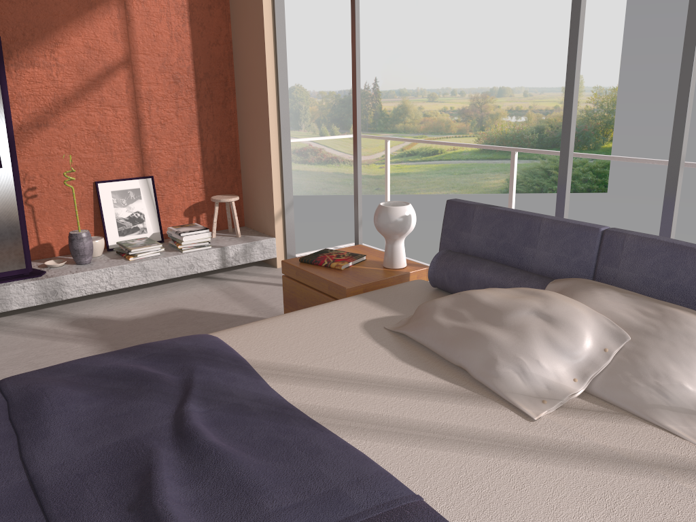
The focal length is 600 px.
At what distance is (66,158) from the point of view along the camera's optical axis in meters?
4.58

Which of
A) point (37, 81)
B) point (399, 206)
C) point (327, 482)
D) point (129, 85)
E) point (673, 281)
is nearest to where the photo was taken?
point (327, 482)

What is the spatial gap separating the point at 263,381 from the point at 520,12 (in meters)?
20.9

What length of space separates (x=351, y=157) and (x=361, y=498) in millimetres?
20805

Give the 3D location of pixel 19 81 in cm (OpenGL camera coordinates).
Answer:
(-234, 128, -429)

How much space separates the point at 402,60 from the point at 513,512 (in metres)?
20.8

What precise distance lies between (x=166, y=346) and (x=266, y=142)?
3049 millimetres

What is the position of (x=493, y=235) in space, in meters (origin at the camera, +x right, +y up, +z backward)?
(0.66, 0.12, -2.73)

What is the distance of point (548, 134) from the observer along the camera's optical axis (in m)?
21.1

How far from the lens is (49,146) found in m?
4.50

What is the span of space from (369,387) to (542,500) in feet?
2.24

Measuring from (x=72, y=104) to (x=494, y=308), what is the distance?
3785 mm

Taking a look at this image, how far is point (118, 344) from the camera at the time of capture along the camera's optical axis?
371 cm

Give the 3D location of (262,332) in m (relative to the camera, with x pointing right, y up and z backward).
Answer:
(-0.34, -0.28, -2.39)

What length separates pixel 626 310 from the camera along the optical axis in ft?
6.54

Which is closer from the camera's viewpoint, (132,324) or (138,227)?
(132,324)

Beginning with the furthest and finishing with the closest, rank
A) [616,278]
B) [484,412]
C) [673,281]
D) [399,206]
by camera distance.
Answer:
1. [399,206]
2. [616,278]
3. [673,281]
4. [484,412]

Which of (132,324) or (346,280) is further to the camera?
(132,324)

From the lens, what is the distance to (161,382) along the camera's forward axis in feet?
6.29

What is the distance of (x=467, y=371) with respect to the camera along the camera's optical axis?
198cm

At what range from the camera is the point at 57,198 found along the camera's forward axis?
460cm

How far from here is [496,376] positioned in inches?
74.3

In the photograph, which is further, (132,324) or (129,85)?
(129,85)
